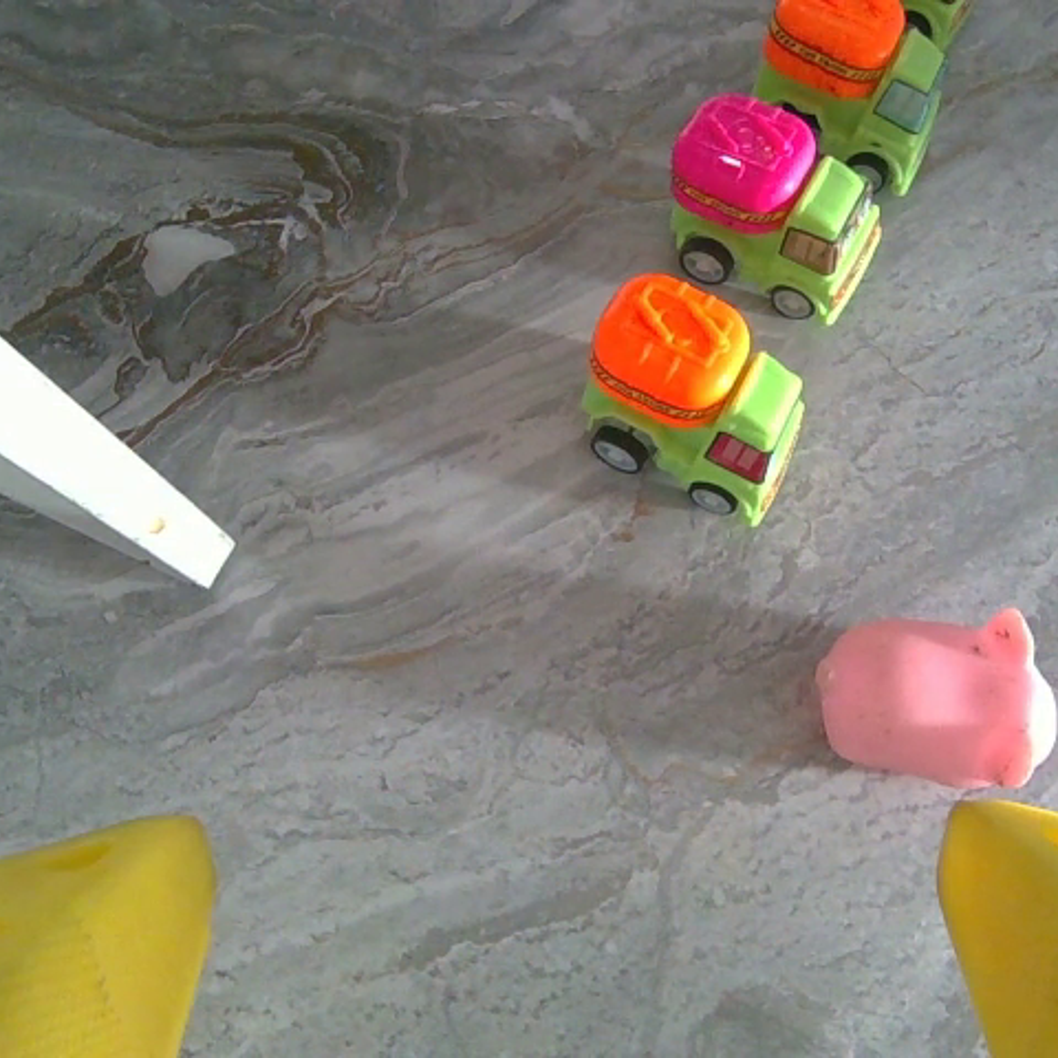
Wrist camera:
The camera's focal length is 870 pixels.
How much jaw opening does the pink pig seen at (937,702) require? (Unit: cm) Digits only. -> 4.2
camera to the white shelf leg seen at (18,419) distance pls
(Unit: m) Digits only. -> 0.111
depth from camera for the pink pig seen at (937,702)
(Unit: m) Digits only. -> 0.157
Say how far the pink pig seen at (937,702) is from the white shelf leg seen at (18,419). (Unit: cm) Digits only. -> 15.4
